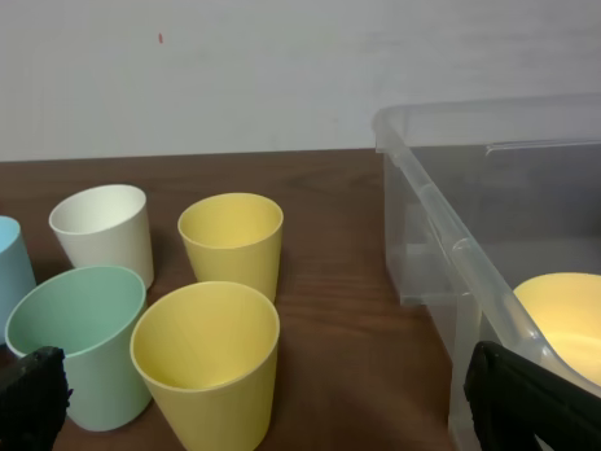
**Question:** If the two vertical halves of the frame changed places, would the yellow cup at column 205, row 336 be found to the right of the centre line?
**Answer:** yes

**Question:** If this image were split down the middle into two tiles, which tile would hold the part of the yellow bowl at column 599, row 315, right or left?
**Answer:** right

